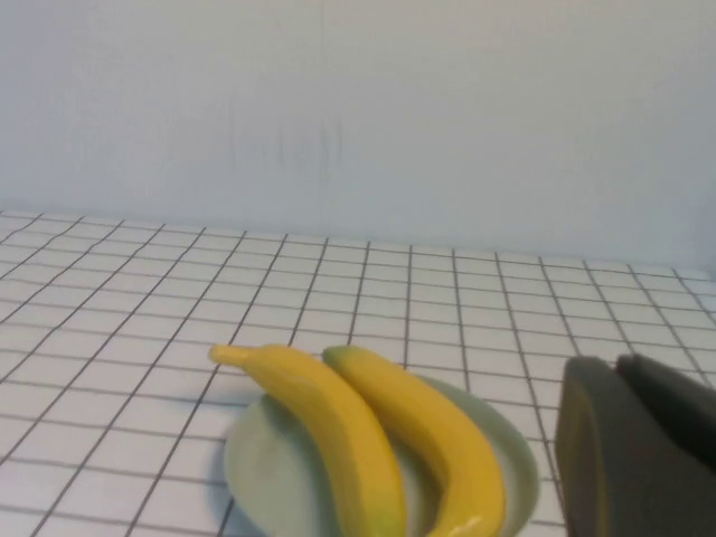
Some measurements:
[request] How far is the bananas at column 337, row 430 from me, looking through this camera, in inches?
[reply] around 16.2in
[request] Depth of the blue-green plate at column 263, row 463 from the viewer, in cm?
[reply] around 44.0cm
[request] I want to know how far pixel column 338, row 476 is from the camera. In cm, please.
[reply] around 38.9cm
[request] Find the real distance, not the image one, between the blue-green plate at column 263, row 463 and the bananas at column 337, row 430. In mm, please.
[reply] around 62mm
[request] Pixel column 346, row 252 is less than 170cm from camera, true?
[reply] yes
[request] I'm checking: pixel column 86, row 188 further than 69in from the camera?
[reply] no
